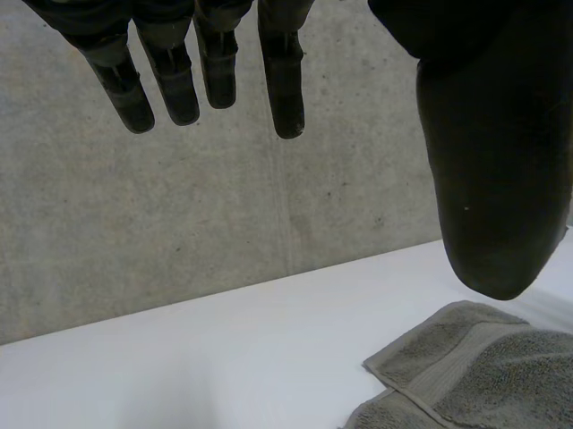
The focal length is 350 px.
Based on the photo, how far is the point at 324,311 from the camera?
0.567 meters

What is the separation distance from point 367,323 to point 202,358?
24.0 cm

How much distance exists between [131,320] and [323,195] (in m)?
0.425

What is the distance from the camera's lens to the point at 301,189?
0.697 m

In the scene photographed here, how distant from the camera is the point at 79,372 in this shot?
1.552 feet

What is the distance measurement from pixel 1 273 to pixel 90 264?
130 mm

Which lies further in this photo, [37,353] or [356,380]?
[37,353]

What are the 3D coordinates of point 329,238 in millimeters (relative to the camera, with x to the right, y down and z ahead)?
(89, 43, 736)

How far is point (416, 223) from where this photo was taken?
800 mm

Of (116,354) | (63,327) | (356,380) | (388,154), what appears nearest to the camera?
(356,380)

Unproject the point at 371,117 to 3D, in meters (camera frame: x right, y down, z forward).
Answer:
(0.171, -0.205, 0.717)

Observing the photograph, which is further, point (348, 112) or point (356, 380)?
point (348, 112)

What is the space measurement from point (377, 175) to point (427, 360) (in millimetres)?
434

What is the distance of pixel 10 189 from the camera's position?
0.547m

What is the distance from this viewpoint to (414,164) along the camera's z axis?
770mm

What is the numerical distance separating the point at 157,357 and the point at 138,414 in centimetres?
10.6

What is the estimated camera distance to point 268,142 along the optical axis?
660 millimetres

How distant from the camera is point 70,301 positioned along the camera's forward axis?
1.975 ft

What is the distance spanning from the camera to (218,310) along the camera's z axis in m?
0.608

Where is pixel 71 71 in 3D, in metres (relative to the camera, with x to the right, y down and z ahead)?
(-0.337, -0.229, 0.543)

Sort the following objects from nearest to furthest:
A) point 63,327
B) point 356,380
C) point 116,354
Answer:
point 356,380 → point 116,354 → point 63,327

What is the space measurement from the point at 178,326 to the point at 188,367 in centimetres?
12.1

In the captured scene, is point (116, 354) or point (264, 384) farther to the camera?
point (116, 354)
